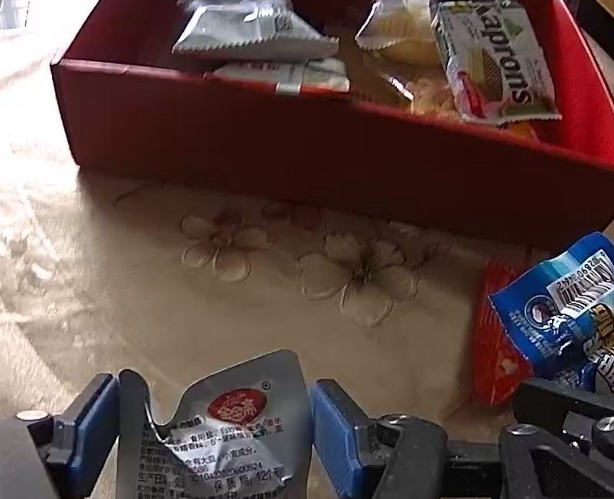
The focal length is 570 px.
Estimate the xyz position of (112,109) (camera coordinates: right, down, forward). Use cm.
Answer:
(-8.7, -6.4, 24.1)

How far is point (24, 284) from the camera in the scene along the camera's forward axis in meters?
0.235

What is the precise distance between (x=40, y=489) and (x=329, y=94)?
192mm

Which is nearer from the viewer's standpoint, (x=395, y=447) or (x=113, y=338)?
(x=395, y=447)

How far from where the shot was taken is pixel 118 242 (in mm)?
256

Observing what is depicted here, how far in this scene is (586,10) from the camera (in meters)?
0.710

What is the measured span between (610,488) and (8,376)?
0.220 metres

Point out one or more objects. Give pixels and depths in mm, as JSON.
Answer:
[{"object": "silver sachet", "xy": [219, 461], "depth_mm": 130}]

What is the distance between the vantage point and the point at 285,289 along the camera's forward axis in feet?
0.844

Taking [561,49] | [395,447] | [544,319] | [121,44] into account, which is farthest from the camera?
[561,49]

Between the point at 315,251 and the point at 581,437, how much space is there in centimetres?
16.6

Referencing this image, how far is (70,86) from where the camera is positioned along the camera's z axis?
0.756 feet

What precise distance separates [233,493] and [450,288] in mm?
173

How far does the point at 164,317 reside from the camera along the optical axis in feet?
0.784

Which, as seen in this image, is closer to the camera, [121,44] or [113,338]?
[113,338]

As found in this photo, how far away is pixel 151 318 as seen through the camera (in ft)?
0.779

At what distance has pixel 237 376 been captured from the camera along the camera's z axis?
14.4 cm

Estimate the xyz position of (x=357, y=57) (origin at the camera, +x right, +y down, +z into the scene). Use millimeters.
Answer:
(36, -125, 360)
